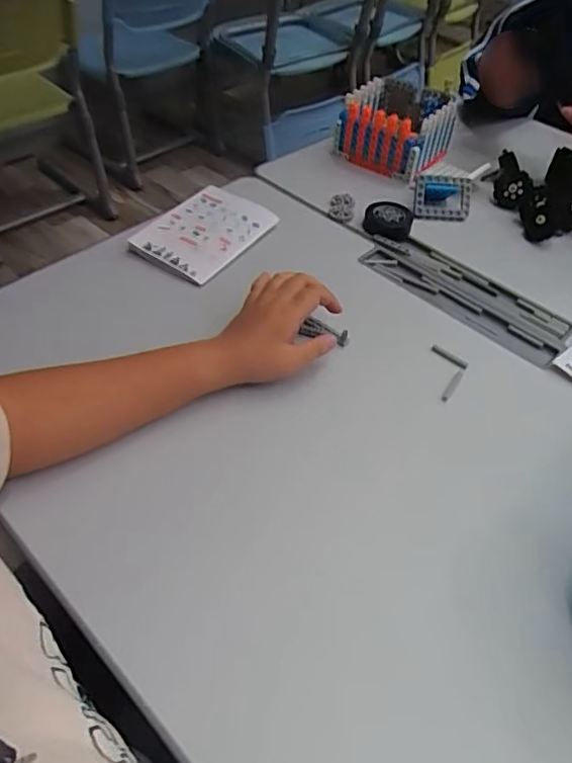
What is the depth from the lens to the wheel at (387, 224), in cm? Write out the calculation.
Edges: (364, 214), (411, 226)
Physical size across the view ≈ 6.1 cm
Size in pixels = √((411 − 364)² + (226 − 214)²) = 49 px
Focal length ≈ 570 px
Depth = focal length × physical size ÷ size in pixels = 570 × 6.1 ÷ 49 = 71.0 cm
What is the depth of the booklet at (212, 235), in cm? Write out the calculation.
Edges: (128, 247), (278, 218)
Physical size across the view ≈ 17.9 cm
Size in pixels = √((278 − 128)² + (247 − 218)²) = 153 px
Depth = focal length × physical size ÷ size in pixels = 570 × 17.9 ÷ 153 = 66.7 cm
